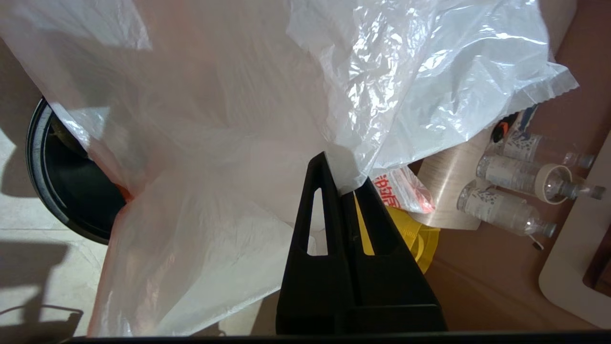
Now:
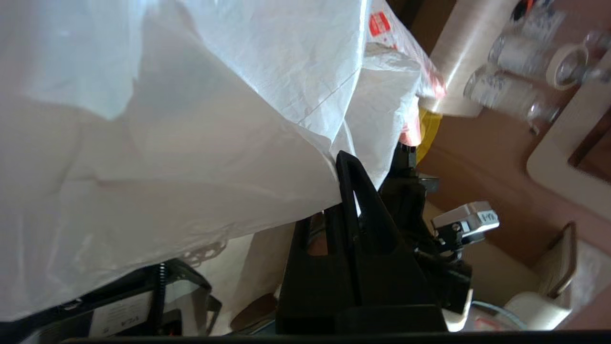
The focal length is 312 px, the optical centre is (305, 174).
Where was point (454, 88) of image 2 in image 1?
[446, 202]
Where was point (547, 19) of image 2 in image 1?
[524, 141]
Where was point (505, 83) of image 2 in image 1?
[497, 198]
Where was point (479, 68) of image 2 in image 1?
[468, 184]
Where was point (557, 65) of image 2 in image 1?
[543, 182]
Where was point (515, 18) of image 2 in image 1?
[495, 140]
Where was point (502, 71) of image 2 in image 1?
[494, 187]
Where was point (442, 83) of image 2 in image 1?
[429, 199]
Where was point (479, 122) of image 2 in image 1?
[479, 236]
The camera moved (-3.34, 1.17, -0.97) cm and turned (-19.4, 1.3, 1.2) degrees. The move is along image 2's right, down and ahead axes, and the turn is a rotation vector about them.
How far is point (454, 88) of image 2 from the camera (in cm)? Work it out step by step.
Same point in image 1: (446, 202)
Lens distortion: small
With the camera's turn undone = (446, 202) rotated by (19.4, -1.3, -1.2) degrees = (441, 92)
Disparity in x = 441 − 454 = -13 px
Pixels from centre = 441 − 305 = 136 px
Depth = (focal length × move right − pixels from centre × move ahead) ÷ disparity = (312 × (-3.34) − 136 × (-0.97)) ÷ (-13) = (-1042.08 − (-131.92)) ÷ (-13) = -910.16 ÷ (-13) = 70.0 cm
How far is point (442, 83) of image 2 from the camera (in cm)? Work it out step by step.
Same point in image 1: (429, 199)
Lens distortion: small
With the camera's turn undone = (429, 199) rotated by (19.4, -1.3, -1.2) degrees = (424, 89)
Disparity in x = 424 − 442 = -18 px
Pixels from centre = 424 − 305 = 119 px
Depth = (focal length × move right − pixels from centre × move ahead) ÷ disparity = (312 × (-3.34) − 119 × (-0.97)) ÷ (-18) = (-1042.08 − (-115.43)) ÷ (-18) = -926.65 ÷ (-18) = 51.5 cm
